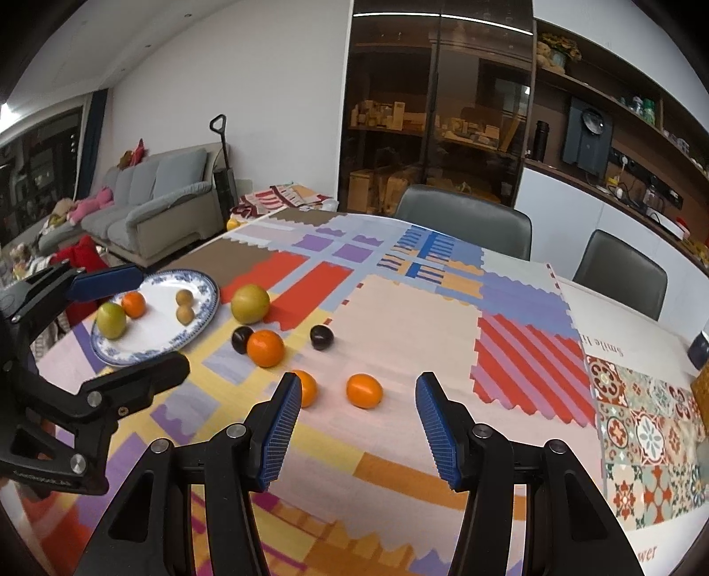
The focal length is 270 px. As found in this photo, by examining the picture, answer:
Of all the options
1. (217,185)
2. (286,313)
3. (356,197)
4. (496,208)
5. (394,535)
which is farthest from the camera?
(217,185)

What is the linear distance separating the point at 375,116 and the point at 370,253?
3.385ft

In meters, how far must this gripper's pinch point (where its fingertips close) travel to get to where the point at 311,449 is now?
0.122

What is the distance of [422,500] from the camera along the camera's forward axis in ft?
0.566

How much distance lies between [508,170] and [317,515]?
137.0cm

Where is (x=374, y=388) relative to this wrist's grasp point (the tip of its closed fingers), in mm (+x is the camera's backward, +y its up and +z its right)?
(-105, -37, 13)

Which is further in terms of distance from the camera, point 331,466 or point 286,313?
point 286,313

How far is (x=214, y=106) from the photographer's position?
153.9 cm

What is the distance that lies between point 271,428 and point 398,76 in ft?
4.814

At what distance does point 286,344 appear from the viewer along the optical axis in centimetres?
30.3

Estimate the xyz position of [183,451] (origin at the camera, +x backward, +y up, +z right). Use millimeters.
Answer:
(-65, -47, -56)

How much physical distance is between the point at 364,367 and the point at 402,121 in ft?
4.007

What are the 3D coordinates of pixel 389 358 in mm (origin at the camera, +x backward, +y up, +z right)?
(-300, -59, 34)

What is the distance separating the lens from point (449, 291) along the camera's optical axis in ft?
1.393

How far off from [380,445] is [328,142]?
5.530 feet

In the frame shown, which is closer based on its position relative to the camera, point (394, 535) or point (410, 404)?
point (394, 535)

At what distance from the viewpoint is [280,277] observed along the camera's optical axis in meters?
0.417

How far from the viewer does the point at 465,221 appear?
62.8cm

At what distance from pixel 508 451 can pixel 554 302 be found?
496 millimetres

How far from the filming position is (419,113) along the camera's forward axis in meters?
1.029

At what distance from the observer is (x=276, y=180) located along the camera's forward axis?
172.9 centimetres

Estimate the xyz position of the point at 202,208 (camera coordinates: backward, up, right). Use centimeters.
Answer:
(-175.4, 74.1, -120.0)

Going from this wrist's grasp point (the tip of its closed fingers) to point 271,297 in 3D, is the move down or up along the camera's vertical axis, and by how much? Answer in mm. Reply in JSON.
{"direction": "up", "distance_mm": 48}

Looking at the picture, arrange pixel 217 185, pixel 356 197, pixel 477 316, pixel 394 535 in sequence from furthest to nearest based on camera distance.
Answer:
pixel 217 185
pixel 356 197
pixel 477 316
pixel 394 535

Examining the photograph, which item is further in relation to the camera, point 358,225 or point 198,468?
point 358,225

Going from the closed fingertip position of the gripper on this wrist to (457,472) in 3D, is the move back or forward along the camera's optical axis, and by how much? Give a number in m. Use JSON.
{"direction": "back", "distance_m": 0.065}

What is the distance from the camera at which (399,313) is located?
1.207 ft
